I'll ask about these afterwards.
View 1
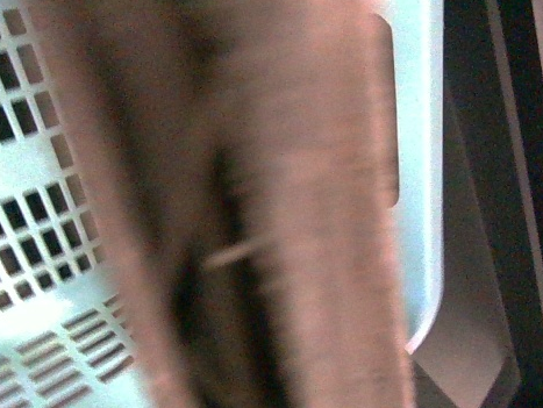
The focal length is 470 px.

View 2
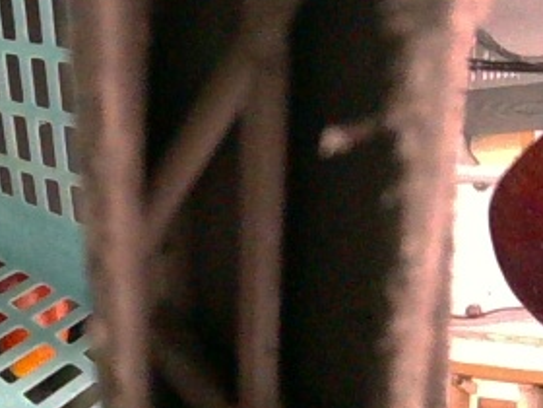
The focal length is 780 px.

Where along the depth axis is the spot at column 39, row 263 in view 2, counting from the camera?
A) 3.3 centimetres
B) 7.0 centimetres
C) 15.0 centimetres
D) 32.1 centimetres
D
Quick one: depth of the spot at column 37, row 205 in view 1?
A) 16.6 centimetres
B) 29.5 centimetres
B
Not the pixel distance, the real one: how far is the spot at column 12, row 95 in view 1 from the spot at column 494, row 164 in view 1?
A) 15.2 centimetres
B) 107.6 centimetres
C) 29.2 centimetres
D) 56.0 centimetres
D
